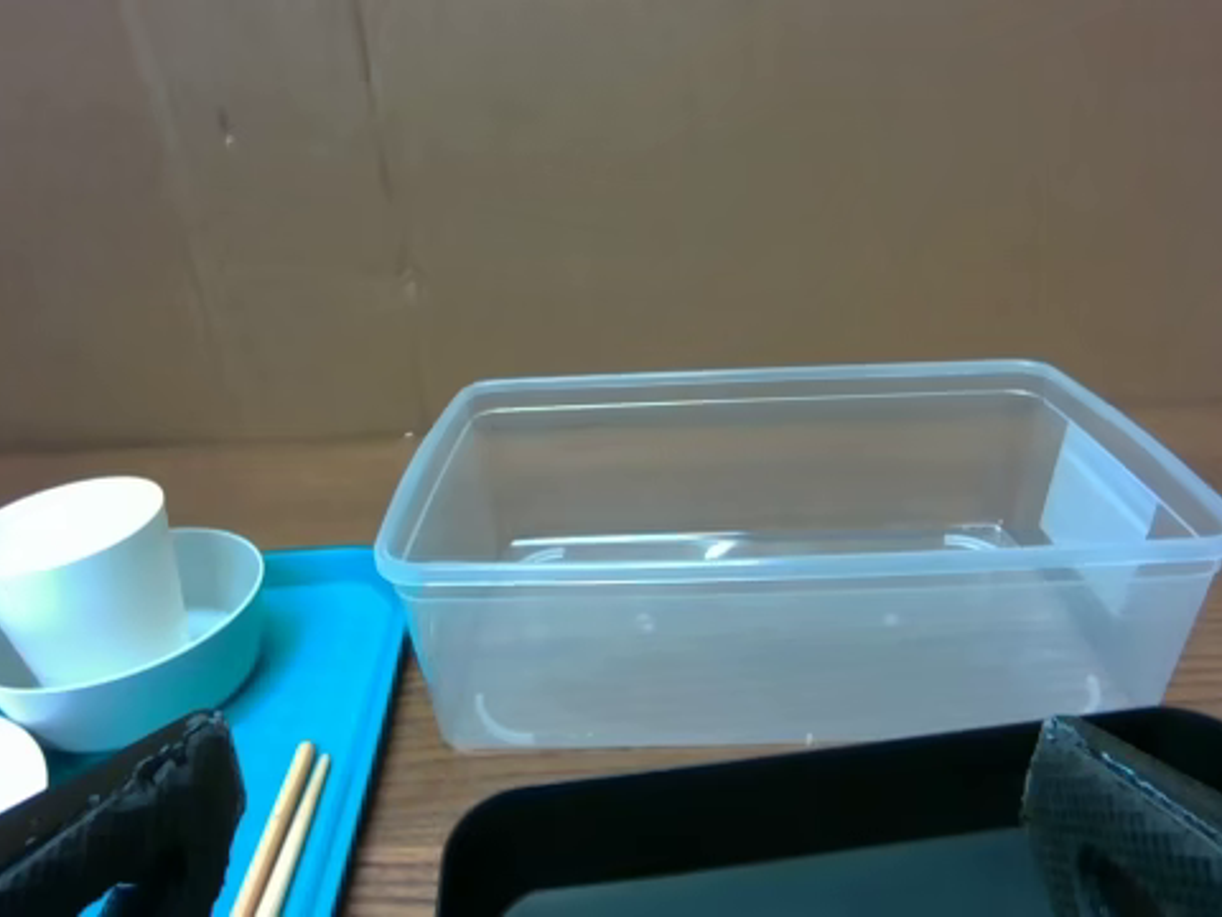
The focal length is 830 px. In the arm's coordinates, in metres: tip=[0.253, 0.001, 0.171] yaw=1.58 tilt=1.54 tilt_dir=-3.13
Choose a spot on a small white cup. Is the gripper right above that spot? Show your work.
Small white cup: at (67, 556)
Where the gripper would land: below the picture
Offset right in the picture ≈ -0.245 m
Offset up in the picture ≈ 0.220 m
Picture right, in the arm's axes = (cos(yaw), sin(yaw)) = (cos(1.58), sin(1.58)) = (-0.009, 1.000)
Picture up, in the arm's axes = (-sin(yaw), cos(yaw)) = (-1.000, -0.009)
Move = offset right × picture right + offset up × picture up = -0.245 × (-0.009, 1.000) + 0.220 × (-1.000, -0.009) = (-0.218, -0.247) m
Goal = tip + move = (0.253, 0.001) + (-0.218, -0.247) = (0.035, -0.246) m
Distance to move = √((-0.218)² + (-0.247)²) = 0.329 m
Lined up (within 0.02 m)? 0.329 ≥ 0.02, so no
